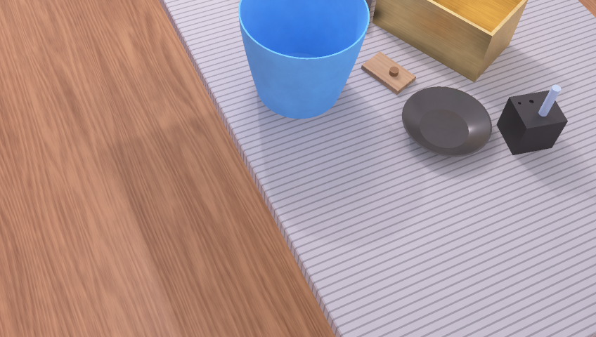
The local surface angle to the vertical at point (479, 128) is 53 degrees.
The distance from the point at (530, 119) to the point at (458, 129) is 11 cm.
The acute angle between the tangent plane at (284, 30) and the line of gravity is 11 degrees.
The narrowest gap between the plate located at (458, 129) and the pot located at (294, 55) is 10 cm.
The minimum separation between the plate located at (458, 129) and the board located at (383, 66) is 3 cm.
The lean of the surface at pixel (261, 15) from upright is 9 degrees.
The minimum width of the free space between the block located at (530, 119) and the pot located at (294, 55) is 24 cm.
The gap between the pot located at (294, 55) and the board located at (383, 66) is 4 cm.
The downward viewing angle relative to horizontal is 55 degrees.
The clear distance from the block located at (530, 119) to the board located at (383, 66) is 15 cm.
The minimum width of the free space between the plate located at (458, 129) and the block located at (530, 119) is 2 cm.
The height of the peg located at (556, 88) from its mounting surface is 6 cm.
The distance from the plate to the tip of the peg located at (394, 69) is 1 cm.
